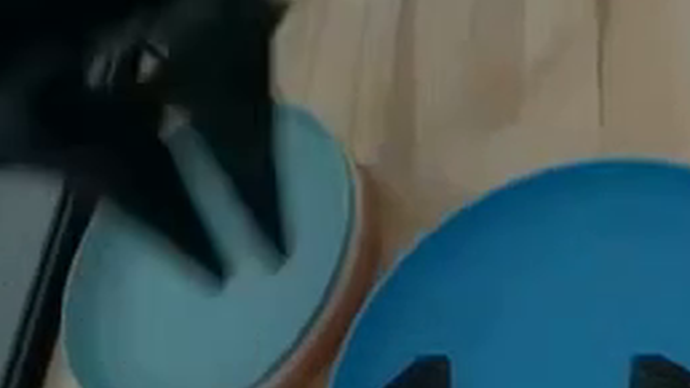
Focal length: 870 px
Q: Which is closer: the spot at pixel column 455, row 46, the spot at pixel column 557, row 276? Reply in plain English.
A: It looks like the spot at pixel column 557, row 276 is nearer.
Q: Locate the pale blue plate and estimate the distance from the camera (m).
A: column 191, row 309, 0.48m
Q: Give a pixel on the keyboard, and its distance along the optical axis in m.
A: I don't see any keyboard in this image.
Q: What's the z-distance of the spot at pixel column 357, row 194 from the camera? Reply in plain English.
A: About 0.43m.
